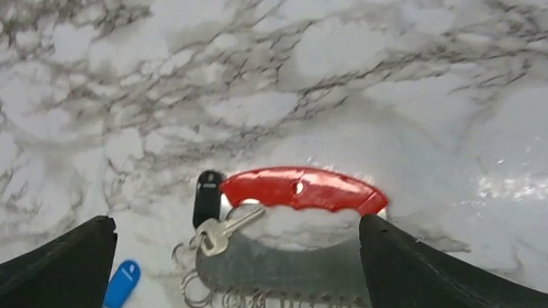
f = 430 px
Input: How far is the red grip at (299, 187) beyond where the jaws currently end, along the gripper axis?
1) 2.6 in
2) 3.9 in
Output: 2
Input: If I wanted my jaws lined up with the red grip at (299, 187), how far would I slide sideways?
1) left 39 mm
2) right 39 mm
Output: 2
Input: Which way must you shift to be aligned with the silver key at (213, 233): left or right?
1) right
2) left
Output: 2
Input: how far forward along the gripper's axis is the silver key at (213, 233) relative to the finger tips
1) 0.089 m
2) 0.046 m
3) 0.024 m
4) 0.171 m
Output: 1
